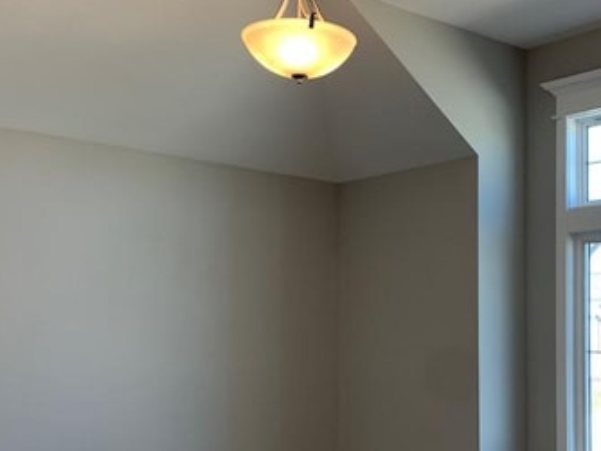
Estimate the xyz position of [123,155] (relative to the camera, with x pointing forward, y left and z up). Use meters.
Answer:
(4.87, 0.98, 0.39)

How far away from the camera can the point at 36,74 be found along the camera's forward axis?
4.26 m

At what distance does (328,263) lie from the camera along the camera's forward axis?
5.62 metres

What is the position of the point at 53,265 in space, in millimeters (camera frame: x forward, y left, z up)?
(4564, 1290, -217)

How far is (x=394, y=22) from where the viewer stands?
4.41m

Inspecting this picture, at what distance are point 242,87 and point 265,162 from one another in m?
0.70

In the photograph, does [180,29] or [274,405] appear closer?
[180,29]

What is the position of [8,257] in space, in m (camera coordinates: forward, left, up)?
(4.43, 1.47, -0.17)

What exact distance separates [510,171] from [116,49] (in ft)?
7.45

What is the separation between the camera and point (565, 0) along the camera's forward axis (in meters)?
4.20

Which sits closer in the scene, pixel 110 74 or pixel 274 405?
pixel 110 74

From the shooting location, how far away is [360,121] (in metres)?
4.98

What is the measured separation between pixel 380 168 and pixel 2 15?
2322 millimetres

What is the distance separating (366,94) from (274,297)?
145 centimetres

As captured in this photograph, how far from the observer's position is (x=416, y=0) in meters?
4.31

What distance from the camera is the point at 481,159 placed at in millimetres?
4705

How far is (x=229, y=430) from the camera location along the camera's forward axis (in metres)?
5.08

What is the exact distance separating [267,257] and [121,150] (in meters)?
1.12

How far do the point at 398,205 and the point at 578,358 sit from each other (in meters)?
1.47

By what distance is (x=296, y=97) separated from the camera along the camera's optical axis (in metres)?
4.94
